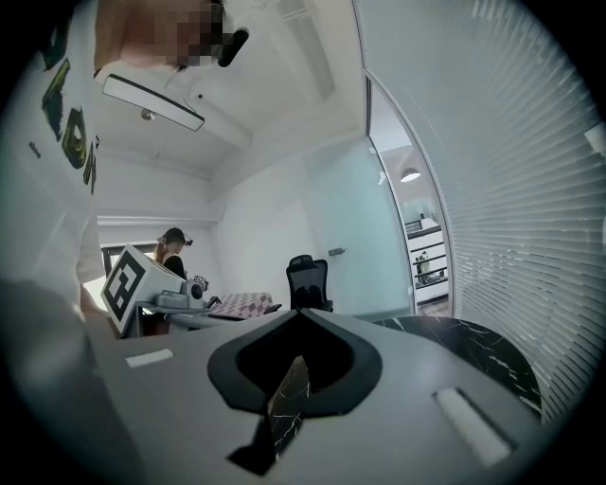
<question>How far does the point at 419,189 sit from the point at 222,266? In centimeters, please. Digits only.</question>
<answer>363.9</answer>
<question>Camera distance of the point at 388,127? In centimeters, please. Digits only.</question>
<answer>142.3</answer>
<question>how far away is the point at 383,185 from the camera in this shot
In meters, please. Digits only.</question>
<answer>1.559</answer>
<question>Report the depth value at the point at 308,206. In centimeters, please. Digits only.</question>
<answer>190.3</answer>
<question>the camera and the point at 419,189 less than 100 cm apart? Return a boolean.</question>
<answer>False</answer>
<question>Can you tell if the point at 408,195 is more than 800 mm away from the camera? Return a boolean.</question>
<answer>True</answer>
